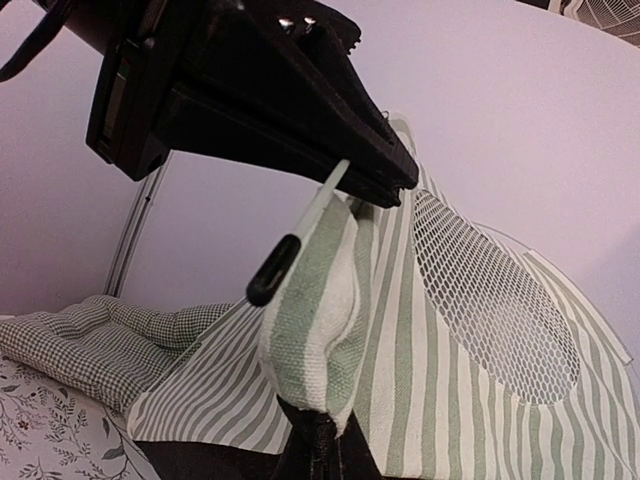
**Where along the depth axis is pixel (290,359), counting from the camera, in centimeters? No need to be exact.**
7 cm

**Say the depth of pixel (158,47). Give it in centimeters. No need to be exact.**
6 cm

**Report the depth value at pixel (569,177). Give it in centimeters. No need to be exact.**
45 cm

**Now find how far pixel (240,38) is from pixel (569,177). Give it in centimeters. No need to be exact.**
57 cm

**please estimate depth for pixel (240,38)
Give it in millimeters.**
63 mm

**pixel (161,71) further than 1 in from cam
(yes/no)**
Yes

